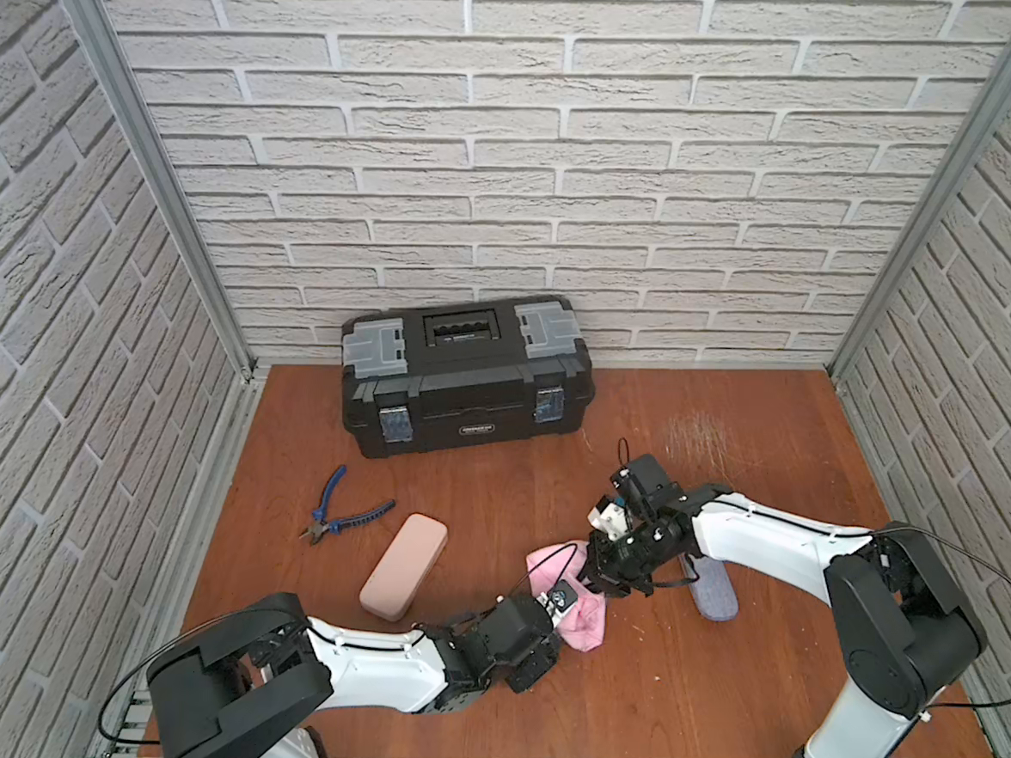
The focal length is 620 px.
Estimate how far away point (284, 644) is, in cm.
49.9
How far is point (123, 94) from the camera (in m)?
0.847
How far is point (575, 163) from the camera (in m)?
0.956
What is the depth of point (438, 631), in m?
0.665
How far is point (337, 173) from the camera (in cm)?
96.8
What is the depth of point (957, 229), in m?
0.950
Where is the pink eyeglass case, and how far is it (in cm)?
(396, 584), 91.8 cm
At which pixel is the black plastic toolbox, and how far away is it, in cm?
(424, 375), 97.2 cm
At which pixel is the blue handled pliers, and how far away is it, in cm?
(321, 524), 98.5 cm
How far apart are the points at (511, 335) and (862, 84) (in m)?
0.608
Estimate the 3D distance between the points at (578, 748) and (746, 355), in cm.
82.5
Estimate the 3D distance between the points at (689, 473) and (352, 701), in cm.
71.6
